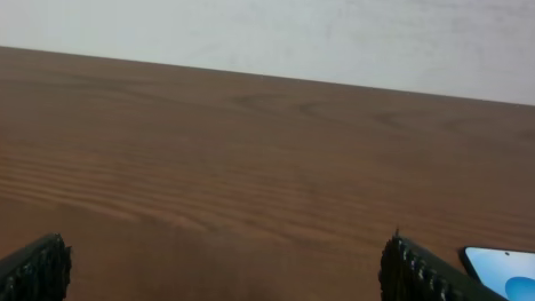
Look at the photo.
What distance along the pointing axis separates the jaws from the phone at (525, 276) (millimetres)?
140 millimetres.
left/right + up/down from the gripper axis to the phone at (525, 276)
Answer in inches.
Right: 9.3 inches and down: 6.6 inches.
